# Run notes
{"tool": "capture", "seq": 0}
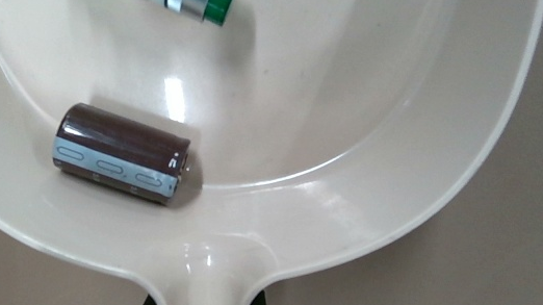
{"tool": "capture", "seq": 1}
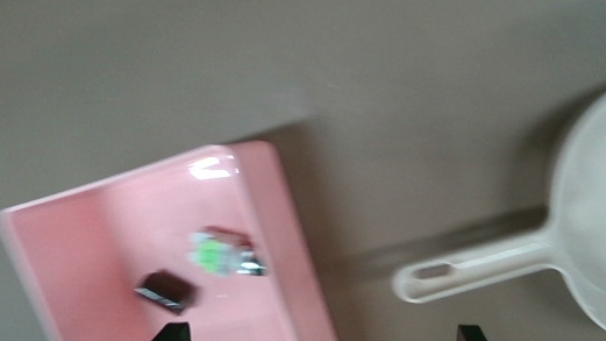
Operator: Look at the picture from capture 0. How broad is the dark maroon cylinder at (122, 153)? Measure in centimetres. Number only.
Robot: 4.3
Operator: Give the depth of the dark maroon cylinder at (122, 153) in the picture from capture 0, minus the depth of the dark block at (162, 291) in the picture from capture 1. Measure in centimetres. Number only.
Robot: -25.2
